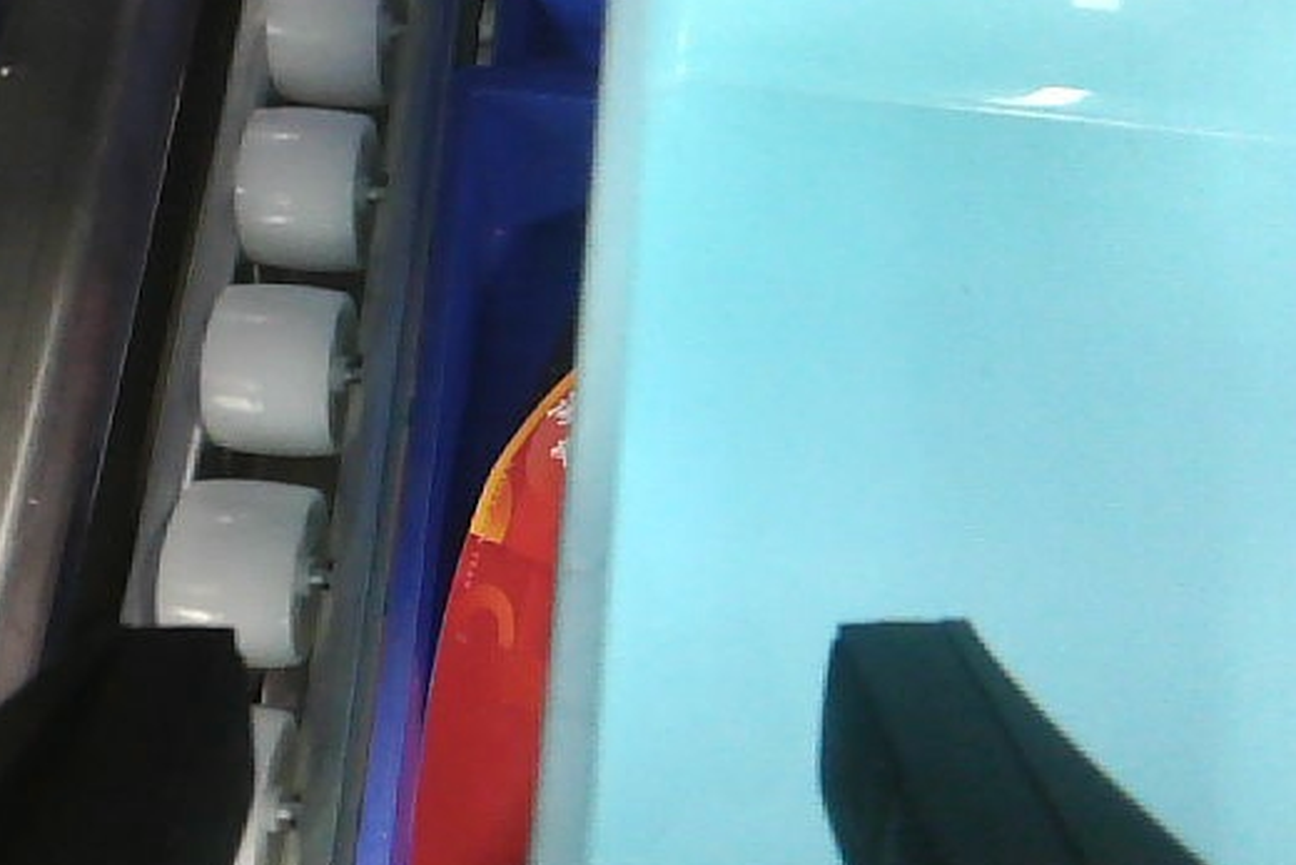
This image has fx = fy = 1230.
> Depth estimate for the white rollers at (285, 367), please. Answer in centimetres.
23.3 cm
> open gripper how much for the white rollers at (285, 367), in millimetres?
29 mm
